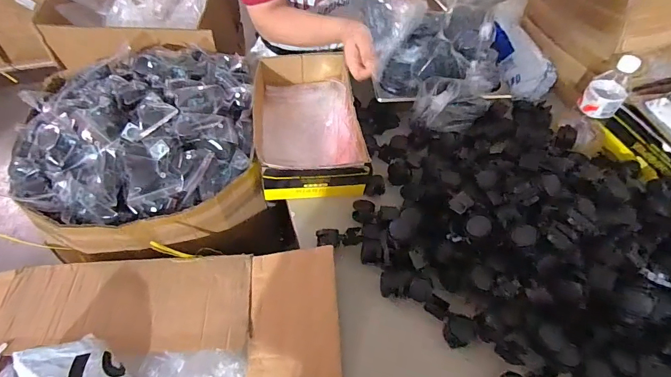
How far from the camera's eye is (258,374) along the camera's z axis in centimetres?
62.6

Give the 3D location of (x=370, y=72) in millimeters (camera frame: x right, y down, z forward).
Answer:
(62, -214, 691)

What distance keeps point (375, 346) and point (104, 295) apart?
0.51 metres

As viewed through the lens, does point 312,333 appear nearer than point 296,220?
Yes

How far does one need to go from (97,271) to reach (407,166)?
0.66 meters

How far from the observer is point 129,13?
993 mm

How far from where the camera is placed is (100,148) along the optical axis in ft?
2.32

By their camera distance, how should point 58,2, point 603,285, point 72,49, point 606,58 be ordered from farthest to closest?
1. point 72,49
2. point 58,2
3. point 606,58
4. point 603,285

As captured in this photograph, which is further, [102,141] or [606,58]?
[606,58]

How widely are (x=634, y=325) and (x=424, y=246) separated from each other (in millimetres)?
316

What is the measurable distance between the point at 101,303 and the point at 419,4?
0.78 meters

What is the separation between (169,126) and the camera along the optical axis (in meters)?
0.76

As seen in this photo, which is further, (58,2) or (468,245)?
(58,2)

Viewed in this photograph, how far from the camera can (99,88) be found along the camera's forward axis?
814mm

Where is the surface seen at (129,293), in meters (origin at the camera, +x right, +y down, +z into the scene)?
(-0.386, 0.196, 0.690)

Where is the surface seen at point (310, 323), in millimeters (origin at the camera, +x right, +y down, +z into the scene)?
(-44, 224, 640)

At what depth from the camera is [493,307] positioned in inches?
24.77

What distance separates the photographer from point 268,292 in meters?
0.68

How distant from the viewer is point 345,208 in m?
0.75

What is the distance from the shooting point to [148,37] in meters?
0.95

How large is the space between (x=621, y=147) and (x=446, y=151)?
386 millimetres

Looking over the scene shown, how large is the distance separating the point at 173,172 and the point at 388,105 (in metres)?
0.50

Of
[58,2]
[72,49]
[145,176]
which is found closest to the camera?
[145,176]
